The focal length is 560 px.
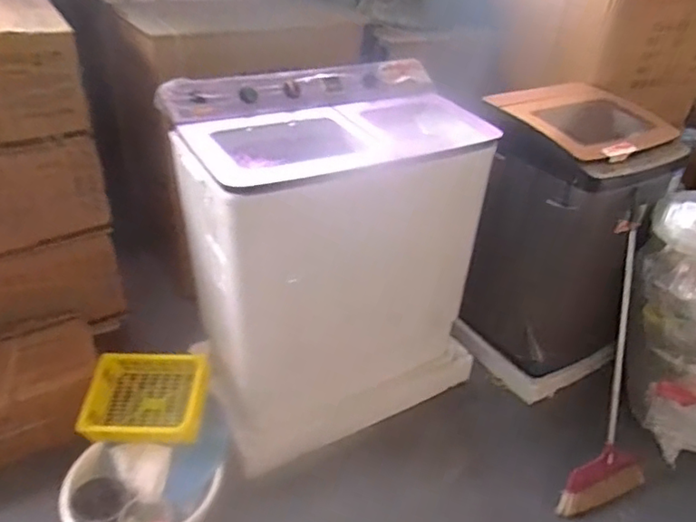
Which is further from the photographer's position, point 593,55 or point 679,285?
point 593,55

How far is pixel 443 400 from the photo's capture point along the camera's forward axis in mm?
2019

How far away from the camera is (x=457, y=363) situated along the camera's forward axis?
6.692 ft

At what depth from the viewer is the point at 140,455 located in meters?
1.596

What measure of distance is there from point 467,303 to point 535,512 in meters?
0.704

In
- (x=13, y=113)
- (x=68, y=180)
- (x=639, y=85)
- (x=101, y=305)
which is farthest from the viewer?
(x=639, y=85)

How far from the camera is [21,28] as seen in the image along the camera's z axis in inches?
57.23

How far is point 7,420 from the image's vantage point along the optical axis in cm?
161.0

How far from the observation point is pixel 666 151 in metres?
1.787

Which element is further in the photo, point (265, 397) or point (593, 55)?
point (593, 55)

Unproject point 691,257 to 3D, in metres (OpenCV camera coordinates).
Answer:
(1.026, -0.009, 1.637)

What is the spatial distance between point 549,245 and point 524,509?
2.727 feet

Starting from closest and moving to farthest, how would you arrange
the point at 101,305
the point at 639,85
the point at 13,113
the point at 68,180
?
the point at 13,113
the point at 68,180
the point at 101,305
the point at 639,85

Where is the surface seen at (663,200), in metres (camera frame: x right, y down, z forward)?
(1.035, -0.198, 1.803)

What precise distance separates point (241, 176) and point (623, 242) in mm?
1241

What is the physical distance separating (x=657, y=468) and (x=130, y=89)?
7.592ft

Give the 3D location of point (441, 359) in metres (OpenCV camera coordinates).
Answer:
(0.339, 0.355, 2.021)

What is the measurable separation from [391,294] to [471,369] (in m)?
0.491

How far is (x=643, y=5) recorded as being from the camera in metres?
2.077

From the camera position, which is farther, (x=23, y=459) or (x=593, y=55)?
(x=593, y=55)

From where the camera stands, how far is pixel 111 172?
2301 millimetres

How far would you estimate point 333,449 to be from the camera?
6.464 feet

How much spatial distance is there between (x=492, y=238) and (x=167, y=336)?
1320mm
